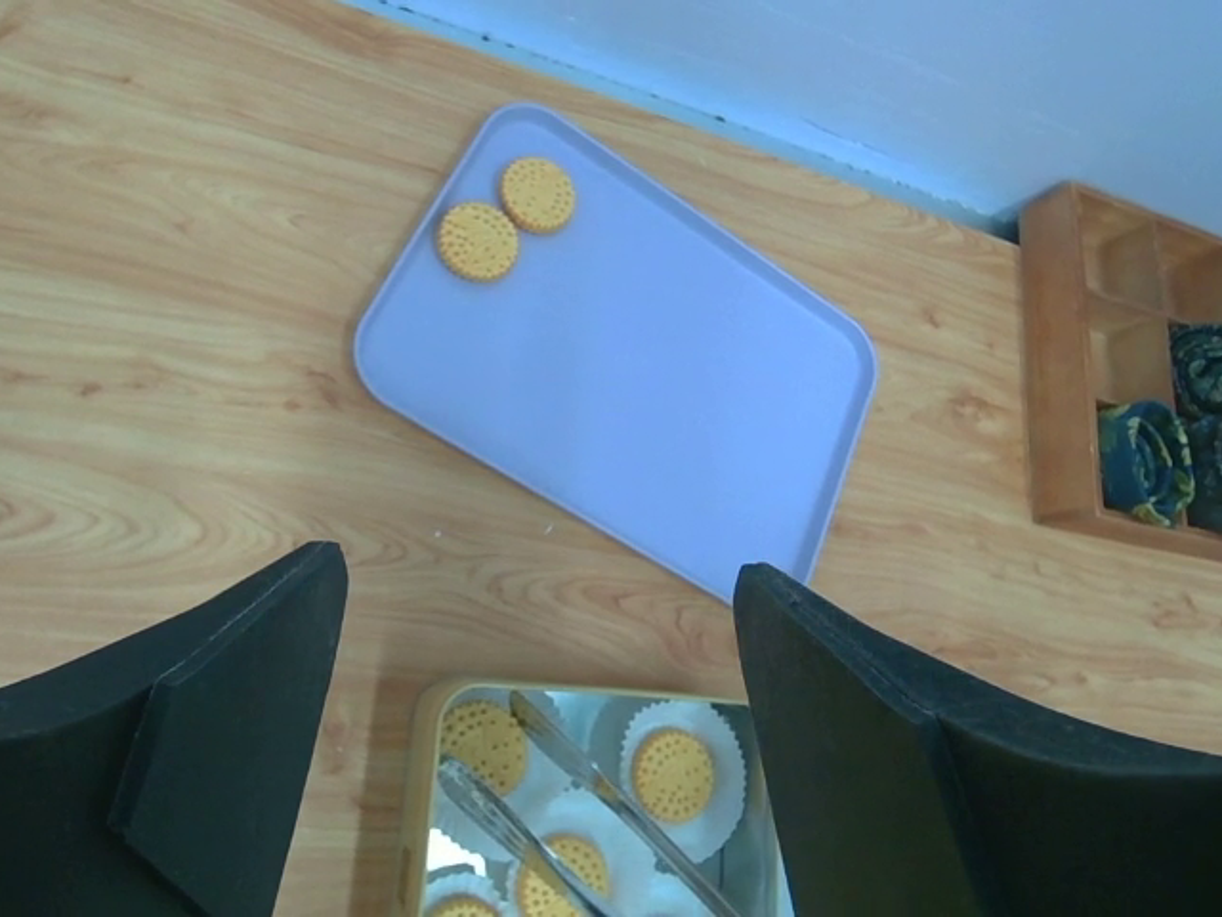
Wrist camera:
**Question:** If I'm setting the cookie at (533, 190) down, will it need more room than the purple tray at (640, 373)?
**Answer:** no

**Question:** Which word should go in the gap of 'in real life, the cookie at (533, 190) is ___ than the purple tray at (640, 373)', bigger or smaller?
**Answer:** smaller

